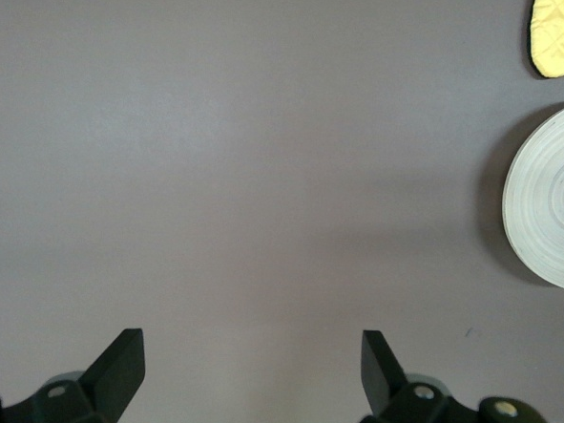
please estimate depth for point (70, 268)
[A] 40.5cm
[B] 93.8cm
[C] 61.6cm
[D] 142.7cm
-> [C] 61.6cm
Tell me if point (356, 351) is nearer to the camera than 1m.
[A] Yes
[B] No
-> [A] Yes
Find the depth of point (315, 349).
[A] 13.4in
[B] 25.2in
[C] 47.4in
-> [B] 25.2in
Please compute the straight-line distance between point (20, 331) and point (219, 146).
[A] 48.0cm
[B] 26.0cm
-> [A] 48.0cm
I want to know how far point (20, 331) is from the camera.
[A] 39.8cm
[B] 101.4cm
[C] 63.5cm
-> [C] 63.5cm
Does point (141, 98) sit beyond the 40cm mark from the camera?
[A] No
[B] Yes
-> [B] Yes
